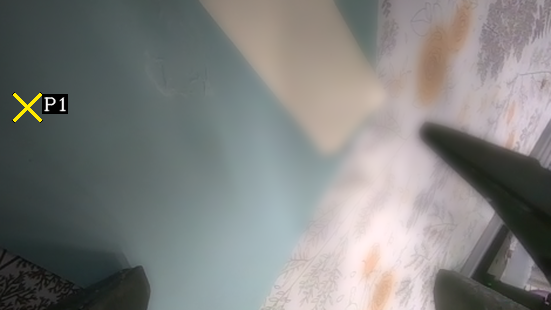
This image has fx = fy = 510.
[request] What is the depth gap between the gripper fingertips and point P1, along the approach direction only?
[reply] Something like 0.01 m.
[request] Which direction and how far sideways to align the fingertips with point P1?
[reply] 0.06 m left or so.
